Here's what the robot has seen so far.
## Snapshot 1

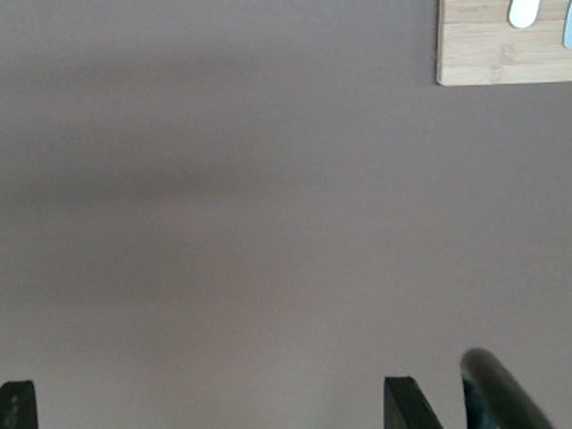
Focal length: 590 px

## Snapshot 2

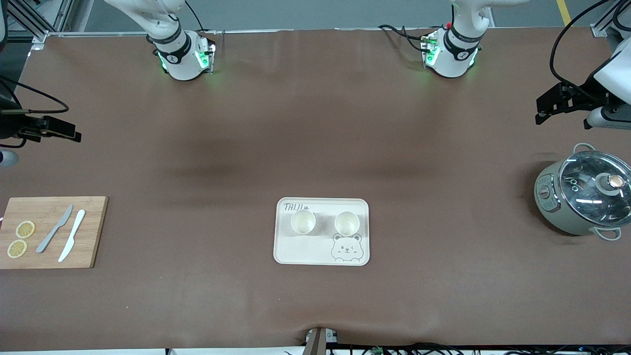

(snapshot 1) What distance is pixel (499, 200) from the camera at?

Maybe 22.8 inches.

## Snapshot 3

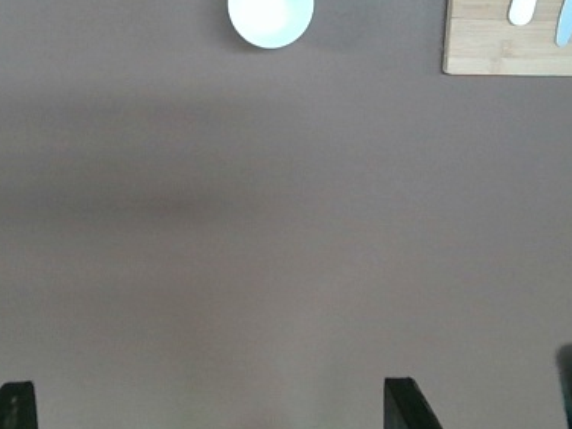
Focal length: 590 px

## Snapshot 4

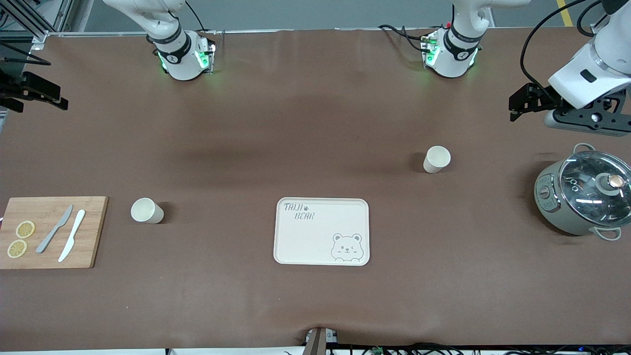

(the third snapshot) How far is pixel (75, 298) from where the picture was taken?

Around 27.0 inches.

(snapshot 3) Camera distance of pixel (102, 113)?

24.2 inches.

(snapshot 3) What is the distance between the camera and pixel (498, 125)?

24.6 inches or so.

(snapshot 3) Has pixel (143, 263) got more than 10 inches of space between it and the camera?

yep

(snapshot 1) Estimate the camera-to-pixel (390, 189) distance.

Roughly 22.6 inches from the viewpoint.

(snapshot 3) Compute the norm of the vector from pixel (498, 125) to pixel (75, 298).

approx 20.1 inches

